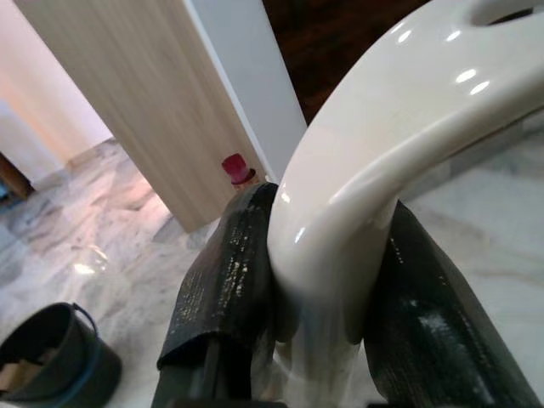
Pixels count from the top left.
Q1. Which is the far one, pixel (71, 341) or pixel (327, 319)?
A1. pixel (71, 341)

Q2. Which is the far one, pixel (63, 373) or pixel (267, 278)?
A2. pixel (63, 373)

Q3. Which is the far one, pixel (257, 16) or pixel (63, 21)?
A3. pixel (63, 21)

Q4. i need the depth for pixel (304, 357)
A4. 74 mm

Q5. For the log: distance between pixel (267, 278) and pixel (327, 319)?
A5. 14 mm

